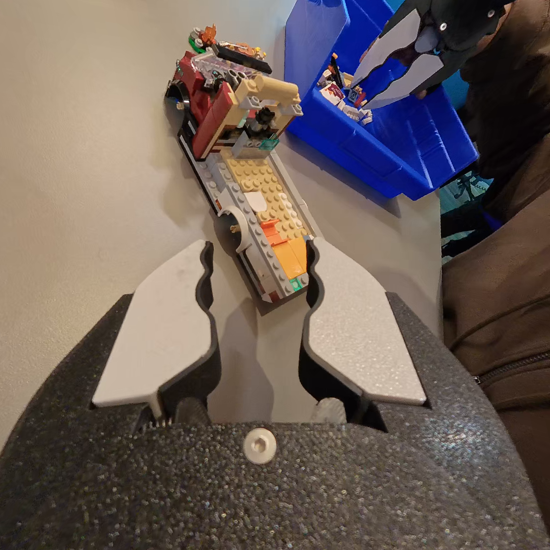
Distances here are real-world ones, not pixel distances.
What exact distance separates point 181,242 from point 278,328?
0.085 metres

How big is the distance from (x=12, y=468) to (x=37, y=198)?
0.409 ft

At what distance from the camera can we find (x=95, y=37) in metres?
0.179

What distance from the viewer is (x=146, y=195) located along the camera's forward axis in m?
0.161

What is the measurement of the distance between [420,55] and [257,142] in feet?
0.896

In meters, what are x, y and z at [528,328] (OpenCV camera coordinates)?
(0.223, 0.046, 0.255)

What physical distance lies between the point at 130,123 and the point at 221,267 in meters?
0.114

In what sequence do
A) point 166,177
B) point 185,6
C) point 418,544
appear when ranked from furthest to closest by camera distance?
point 185,6 → point 166,177 → point 418,544

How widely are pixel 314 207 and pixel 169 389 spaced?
9.05 inches

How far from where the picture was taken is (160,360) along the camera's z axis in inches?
2.73

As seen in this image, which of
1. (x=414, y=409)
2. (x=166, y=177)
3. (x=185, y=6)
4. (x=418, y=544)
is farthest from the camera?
(x=185, y=6)

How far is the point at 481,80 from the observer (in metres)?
0.384

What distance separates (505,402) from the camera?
0.774 feet

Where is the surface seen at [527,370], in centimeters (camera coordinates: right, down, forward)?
(20.3, 7.6, 23.6)

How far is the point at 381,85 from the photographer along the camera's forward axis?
1.506 feet

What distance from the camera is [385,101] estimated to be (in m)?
0.342

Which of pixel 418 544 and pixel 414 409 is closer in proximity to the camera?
pixel 418 544

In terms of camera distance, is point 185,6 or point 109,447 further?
point 185,6

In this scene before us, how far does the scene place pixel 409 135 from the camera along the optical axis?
38.7 cm

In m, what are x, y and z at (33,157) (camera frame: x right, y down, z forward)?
(-0.124, -0.060, 0.129)

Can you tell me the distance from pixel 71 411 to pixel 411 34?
1.439 feet

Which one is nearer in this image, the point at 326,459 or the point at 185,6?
the point at 326,459

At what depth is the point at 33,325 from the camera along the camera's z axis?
0.356ft
